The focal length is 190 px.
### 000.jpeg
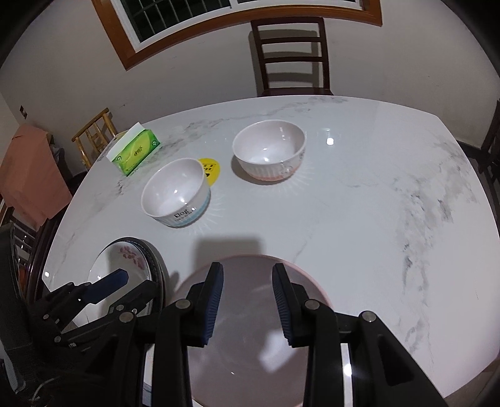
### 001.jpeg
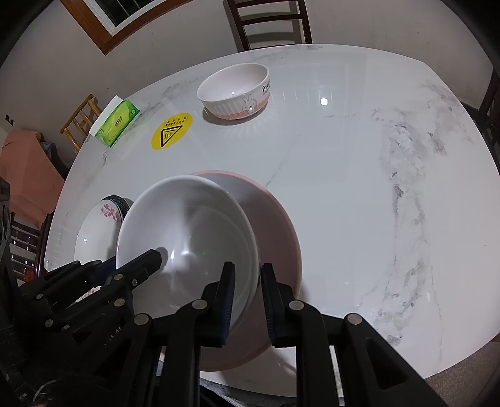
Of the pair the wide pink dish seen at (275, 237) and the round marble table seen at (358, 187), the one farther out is the round marble table.
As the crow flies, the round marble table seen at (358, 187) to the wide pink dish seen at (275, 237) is 13.9cm.
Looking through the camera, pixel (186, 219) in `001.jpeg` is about 15.7cm away.
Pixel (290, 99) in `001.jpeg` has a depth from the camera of 27.0cm.
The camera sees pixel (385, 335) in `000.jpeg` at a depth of 5.0cm.
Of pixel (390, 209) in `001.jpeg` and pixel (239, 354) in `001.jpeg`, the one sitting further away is pixel (390, 209) in `001.jpeg`.
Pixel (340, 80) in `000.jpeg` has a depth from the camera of 78.5cm.
